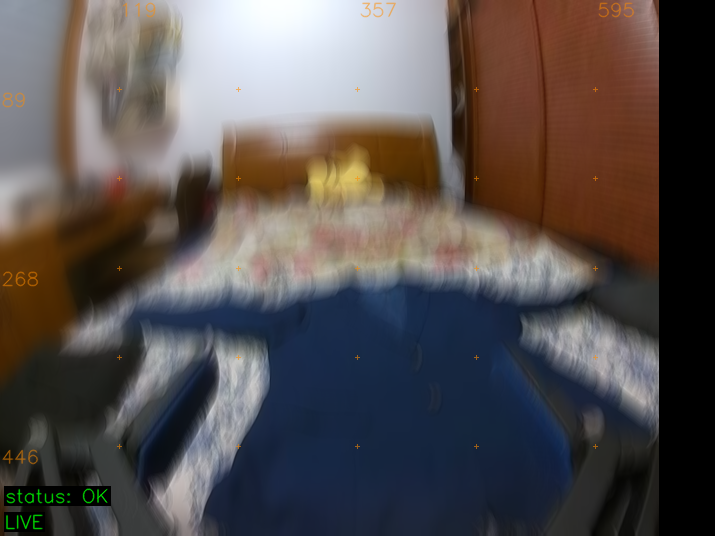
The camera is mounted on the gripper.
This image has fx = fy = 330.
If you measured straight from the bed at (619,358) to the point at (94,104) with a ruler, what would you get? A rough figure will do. About 254 centimeters apart.
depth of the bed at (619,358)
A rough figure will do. Its depth is about 37 centimeters.
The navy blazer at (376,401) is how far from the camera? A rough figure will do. 40 centimeters or so.
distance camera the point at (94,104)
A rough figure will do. Depth: 146 centimeters.
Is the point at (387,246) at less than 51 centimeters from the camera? no
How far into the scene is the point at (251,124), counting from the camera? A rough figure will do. Somewhere near 191 centimeters.
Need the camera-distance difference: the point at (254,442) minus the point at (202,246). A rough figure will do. Looks like -88 centimeters.
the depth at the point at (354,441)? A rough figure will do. Its depth is about 34 centimeters.
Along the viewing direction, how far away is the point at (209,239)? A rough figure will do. Looks like 128 centimeters.
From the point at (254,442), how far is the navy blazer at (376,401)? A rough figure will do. Approximately 17 centimeters.
